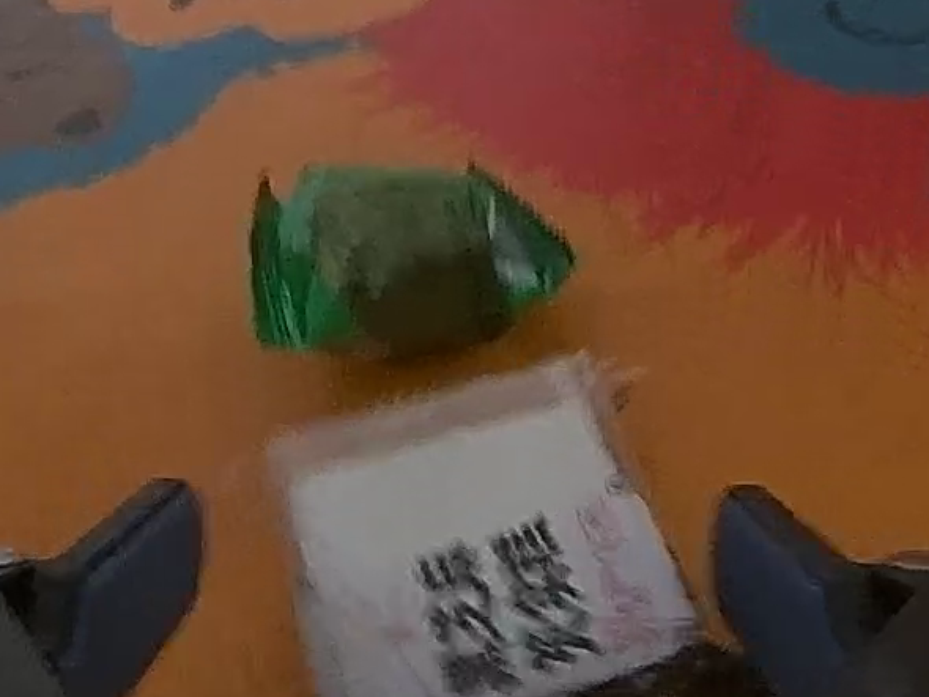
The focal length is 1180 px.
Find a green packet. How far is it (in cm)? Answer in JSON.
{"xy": [377, 257], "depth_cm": 20.7}
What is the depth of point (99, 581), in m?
0.107
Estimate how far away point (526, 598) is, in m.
0.143
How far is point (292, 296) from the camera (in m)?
0.206
